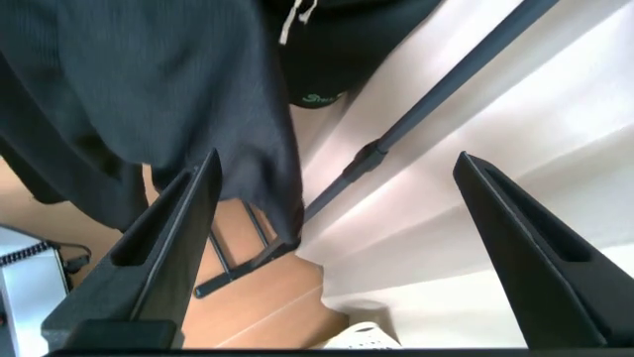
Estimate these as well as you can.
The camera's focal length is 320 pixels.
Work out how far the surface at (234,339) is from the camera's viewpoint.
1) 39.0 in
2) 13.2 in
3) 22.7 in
1
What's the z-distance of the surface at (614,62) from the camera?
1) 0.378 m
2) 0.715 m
1
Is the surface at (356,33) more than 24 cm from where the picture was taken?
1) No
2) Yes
2
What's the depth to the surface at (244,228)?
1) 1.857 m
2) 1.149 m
2
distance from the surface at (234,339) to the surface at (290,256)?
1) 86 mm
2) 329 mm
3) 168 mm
2
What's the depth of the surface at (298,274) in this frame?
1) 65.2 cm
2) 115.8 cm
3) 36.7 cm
2
